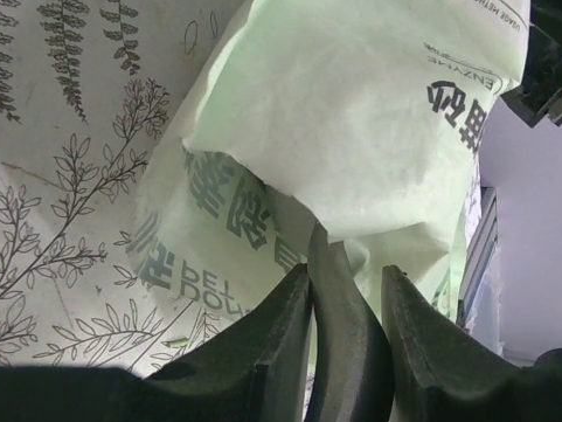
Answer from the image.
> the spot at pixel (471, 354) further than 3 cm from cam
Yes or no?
yes
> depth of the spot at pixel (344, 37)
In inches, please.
5
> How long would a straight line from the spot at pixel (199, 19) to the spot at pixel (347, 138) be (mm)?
87
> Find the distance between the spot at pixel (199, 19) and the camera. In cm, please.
18
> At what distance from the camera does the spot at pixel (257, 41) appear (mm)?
121
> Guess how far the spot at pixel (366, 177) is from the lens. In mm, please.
119
